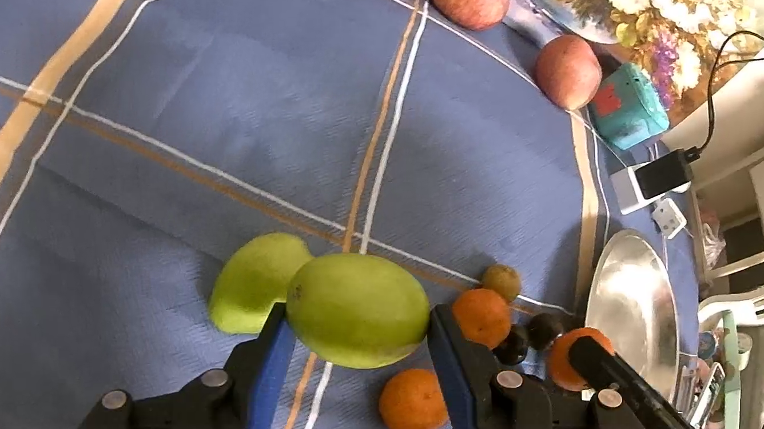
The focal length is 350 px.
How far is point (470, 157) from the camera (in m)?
0.244
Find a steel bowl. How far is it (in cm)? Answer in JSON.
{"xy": [632, 300], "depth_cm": 28.6}
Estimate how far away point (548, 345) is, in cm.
20.6
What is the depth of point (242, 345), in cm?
9.2
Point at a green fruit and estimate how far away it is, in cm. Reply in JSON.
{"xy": [358, 311], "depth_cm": 10.0}
